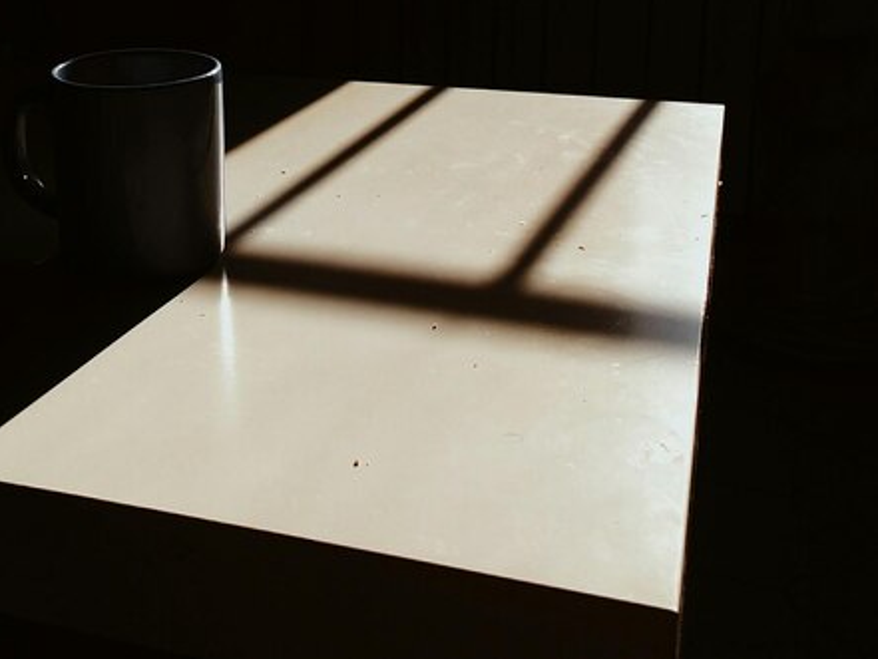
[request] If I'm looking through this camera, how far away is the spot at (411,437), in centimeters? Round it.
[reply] Approximately 89 cm.
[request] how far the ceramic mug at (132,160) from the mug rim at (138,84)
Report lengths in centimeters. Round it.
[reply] Approximately 6 cm.
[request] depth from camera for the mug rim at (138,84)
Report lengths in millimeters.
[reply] Approximately 1066 mm.
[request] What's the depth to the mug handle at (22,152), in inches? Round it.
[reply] Approximately 42 in.
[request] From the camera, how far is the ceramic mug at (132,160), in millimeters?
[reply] Approximately 1025 mm.
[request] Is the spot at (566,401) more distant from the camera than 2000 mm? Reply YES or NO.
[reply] NO.
